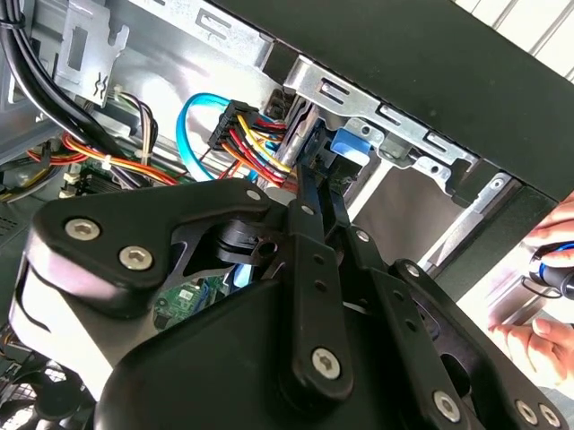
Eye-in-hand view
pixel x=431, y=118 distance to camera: 13 centimetres
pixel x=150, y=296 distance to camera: 7 centimetres
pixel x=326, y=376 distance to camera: 6 centimetres
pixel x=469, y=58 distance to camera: 12 centimetres
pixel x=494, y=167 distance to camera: 14 centimetres
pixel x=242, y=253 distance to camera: 11 centimetres
